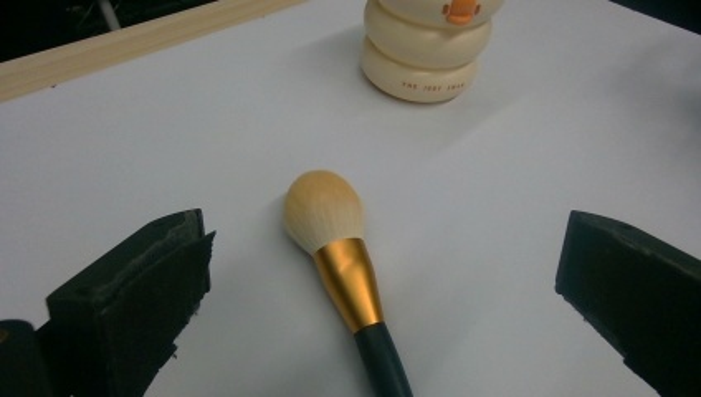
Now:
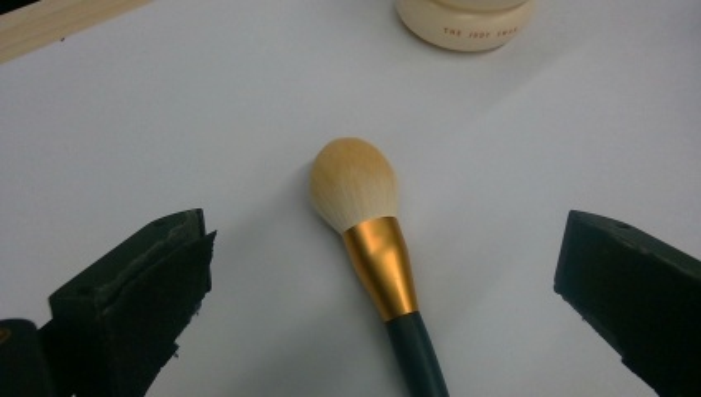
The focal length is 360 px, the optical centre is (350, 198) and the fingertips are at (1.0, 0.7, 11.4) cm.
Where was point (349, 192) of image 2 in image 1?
[320, 215]
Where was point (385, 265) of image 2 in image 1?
[353, 280]
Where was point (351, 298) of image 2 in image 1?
[321, 314]
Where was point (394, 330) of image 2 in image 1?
[361, 340]
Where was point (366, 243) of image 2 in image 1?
[335, 262]
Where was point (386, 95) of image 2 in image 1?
[353, 137]
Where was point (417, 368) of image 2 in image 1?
[383, 374]
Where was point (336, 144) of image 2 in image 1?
[308, 175]
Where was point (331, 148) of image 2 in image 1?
[303, 178]
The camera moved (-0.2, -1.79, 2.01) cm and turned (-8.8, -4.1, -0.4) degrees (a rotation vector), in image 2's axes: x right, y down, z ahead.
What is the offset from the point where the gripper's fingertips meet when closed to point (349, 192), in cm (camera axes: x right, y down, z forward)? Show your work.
Match in image 1: (320, 215)
Lens distortion: small
With the camera's turn undone = (320, 215) rotated by (8.8, 4.1, 0.4) degrees = (346, 159)
Shift in y = 159 - 192 = -33 px
Pixels from centre = 159 - 198 = -39 px
Depth = (focal length * move down - pixels from centre * move ahead) / shift = (360 * (-1.79) - (-39) * 2.01) / (-33) = (-644.4 - (-78.39)) / (-33) = -566.01 / (-33) = 17.2 cm
Right of the camera = (x - centre x) * depth / focal length = (349 - 350) * 17.2 / 360 = 0.0 cm
Down from the camera = (y - centre y) * depth / focal length = (192 - 198) * 17.2 / 360 = -0.3 cm
Offset = (right, down, depth) - fingertips = (0.0, -0.3, 17.2) - (1.0, 0.7, 11.4) = (-1.0, -1.0, 5.8) cm
Between the fingers? no
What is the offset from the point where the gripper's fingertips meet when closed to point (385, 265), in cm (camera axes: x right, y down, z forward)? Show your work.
Match in image 1: (353, 280)
Lens distortion: small
With the camera's turn undone = (353, 280) rotated by (8.8, 4.1, 0.4) degrees = (378, 224)
Shift in y = 224 - 265 = -41 px
Pixels from centre = 224 - 198 = 26 px
Depth = (focal length * move down - pixels from centre * move ahead) / shift = (360 * (-1.79) - 26 * 2.01) / (-41) = (-644.4 - 52.26) / (-41) = -696.66 / (-41) = 17.0 cm
Right of the camera = (x - centre x) * depth / focal length = (385 - 350) * 17.0 / 360 = 1.7 cm
Down from the camera = (y - centre y) * depth / focal length = (265 - 198) * 17.0 / 360 = 3.2 cm
Offset = (right, down, depth) - fingertips = (1.7, 3.2, 17.0) - (1.0, 0.7, 11.4) = (0.7, 2.5, 5.6) cm
Between the fingers? no
